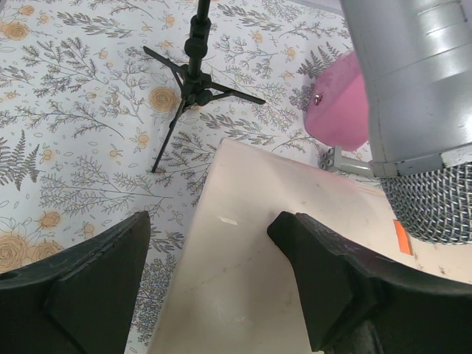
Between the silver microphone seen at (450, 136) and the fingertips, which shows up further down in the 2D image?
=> the fingertips
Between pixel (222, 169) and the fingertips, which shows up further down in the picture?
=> the fingertips
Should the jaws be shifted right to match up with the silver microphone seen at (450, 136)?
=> yes
